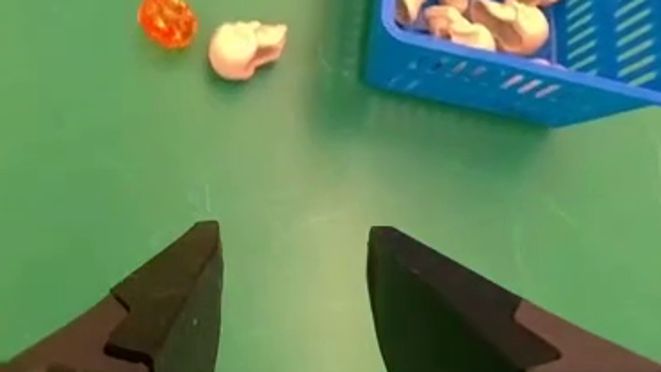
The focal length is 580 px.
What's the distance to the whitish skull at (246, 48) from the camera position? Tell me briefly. Looks like 22.0 centimeters.
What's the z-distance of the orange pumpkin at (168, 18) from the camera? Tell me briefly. 22.0 centimeters, roughly.
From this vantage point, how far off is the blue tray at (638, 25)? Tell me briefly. About 24.2 centimeters.
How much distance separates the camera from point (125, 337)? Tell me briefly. The depth is 6.2 centimeters.
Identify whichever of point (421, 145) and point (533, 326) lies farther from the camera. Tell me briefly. That would be point (421, 145).
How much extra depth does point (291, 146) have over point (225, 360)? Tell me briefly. 3.3 centimeters behind.
